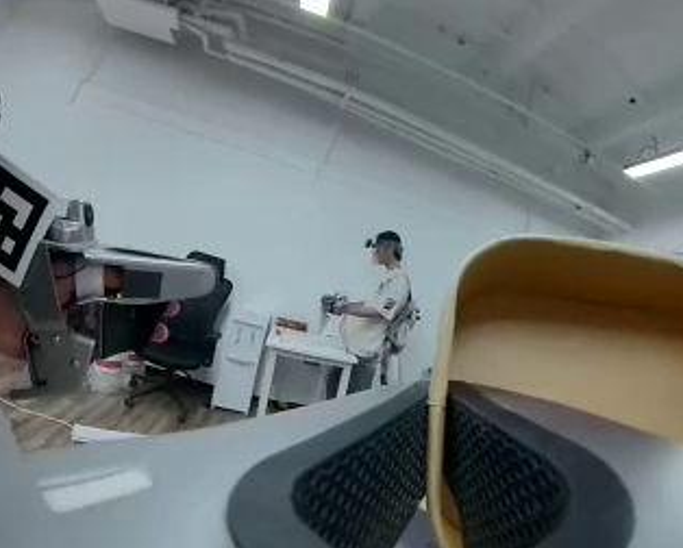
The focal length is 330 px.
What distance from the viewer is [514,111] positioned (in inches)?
119.77

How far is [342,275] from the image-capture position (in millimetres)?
3278

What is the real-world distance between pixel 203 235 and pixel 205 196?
1.203 ft

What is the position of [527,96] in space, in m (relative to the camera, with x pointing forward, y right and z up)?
(3.077, 2.105, 2.117)

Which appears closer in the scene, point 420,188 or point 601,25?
point 601,25

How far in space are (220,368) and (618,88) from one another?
4.779 meters

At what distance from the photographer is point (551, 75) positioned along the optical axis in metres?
2.597

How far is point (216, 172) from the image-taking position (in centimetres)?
313.8

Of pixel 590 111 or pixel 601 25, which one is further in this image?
pixel 590 111

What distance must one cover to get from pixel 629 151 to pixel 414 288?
3.332 meters

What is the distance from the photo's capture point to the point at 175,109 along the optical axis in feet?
10.067

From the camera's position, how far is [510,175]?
3.075 m

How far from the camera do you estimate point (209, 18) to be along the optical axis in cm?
254.0

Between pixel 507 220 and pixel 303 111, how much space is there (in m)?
2.665

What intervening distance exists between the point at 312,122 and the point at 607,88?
325.7cm

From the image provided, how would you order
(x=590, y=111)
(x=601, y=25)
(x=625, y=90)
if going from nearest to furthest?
1. (x=601, y=25)
2. (x=625, y=90)
3. (x=590, y=111)

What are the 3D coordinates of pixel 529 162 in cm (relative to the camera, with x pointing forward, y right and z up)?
(337.6, 224.8, 137.0)

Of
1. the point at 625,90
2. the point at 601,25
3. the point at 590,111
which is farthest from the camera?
the point at 590,111

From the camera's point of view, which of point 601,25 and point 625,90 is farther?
point 625,90

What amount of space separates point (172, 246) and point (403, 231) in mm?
2235

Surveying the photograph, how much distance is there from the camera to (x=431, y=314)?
3400 mm

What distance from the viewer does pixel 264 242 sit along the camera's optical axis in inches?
125.46

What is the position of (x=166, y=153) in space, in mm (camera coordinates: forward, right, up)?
(3070, -1748, 1099)
